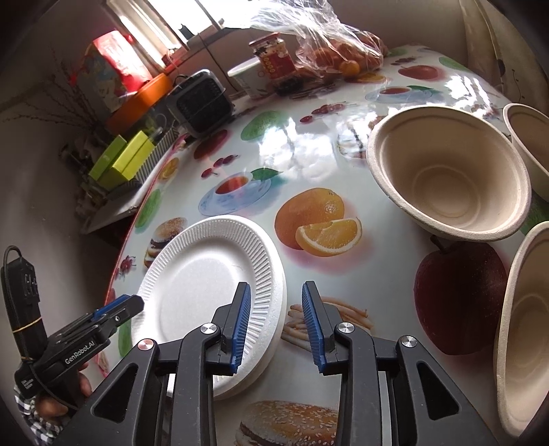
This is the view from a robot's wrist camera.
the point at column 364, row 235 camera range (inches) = 5.9
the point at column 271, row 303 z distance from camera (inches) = 5.2
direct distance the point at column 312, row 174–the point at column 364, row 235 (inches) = 3.5
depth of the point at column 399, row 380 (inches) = 2.0
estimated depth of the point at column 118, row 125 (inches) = 20.8
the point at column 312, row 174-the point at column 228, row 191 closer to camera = point at column 312, row 174
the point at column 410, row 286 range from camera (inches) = 4.6
